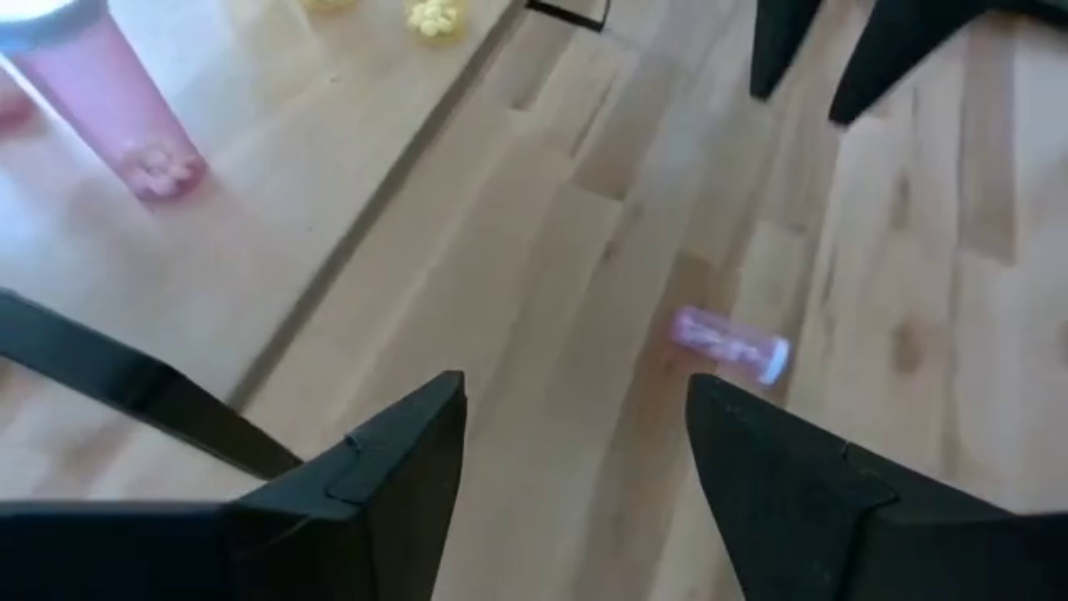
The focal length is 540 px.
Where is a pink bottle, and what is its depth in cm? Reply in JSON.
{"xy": [64, 44], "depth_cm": 11.6}
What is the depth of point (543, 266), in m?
0.336
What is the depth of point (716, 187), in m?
0.377
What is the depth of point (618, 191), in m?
0.368
